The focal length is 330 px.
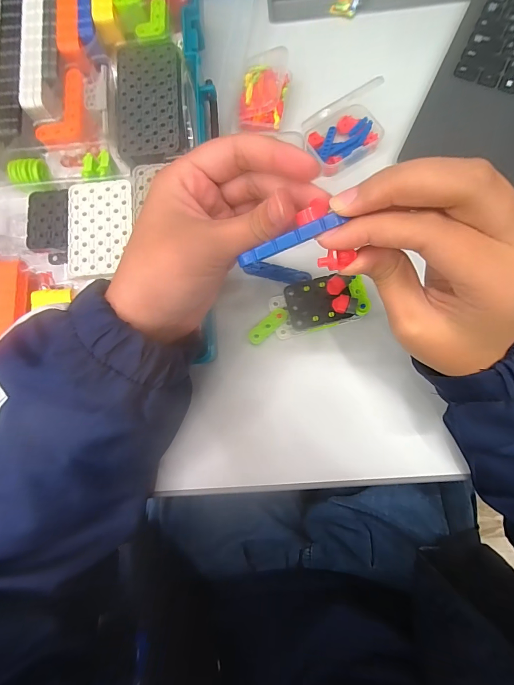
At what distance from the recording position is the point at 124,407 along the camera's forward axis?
0.598ft

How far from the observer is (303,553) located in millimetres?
383

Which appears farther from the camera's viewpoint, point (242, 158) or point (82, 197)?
point (82, 197)

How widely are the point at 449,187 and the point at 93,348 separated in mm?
175

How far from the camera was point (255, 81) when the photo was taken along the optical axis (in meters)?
0.307

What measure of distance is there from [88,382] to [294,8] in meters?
0.427

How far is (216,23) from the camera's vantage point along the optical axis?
0.313 metres

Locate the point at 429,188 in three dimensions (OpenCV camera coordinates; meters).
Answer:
(0.063, -0.056, 0.120)

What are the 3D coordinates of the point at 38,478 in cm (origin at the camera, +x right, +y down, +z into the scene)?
(-12.7, 7.9, 19.0)

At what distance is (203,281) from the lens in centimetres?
17.1

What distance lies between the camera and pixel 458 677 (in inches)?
7.67

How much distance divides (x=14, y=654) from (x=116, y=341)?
0.174m

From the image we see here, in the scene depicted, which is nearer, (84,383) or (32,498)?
(84,383)

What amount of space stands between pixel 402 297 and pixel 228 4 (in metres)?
0.355

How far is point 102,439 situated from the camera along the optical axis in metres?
0.191

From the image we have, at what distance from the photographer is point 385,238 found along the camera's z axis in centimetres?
13.6

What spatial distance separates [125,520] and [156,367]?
0.126 metres

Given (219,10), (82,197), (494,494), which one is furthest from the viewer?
(219,10)

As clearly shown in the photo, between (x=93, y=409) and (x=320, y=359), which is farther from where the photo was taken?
(x=320, y=359)

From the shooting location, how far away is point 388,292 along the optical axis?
16.5cm

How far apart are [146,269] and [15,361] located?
0.086 meters

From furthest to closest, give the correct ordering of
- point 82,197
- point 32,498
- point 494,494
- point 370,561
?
point 370,561, point 82,197, point 494,494, point 32,498

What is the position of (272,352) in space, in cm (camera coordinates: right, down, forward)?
(1.3, 0.8, 27.6)
